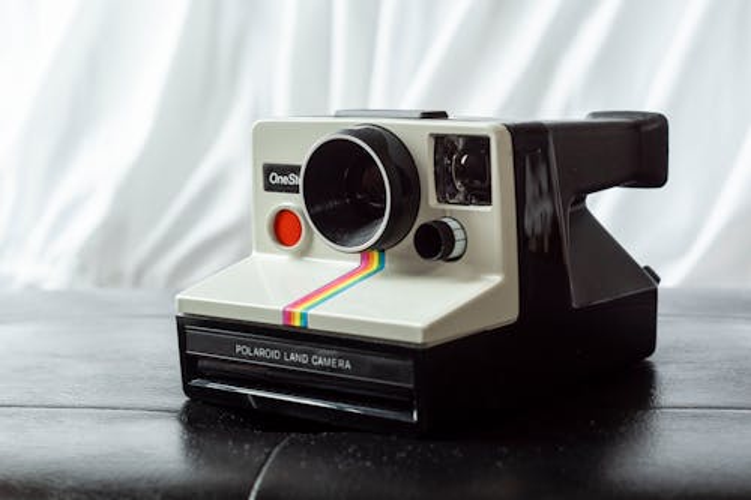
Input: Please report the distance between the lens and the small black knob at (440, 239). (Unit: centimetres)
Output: 73.6
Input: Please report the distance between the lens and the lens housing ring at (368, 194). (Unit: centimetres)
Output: 76.7
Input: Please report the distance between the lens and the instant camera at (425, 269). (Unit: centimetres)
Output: 74.5
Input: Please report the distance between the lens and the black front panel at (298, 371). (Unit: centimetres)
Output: 73.7
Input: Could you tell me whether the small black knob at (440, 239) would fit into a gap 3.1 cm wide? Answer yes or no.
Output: Yes.
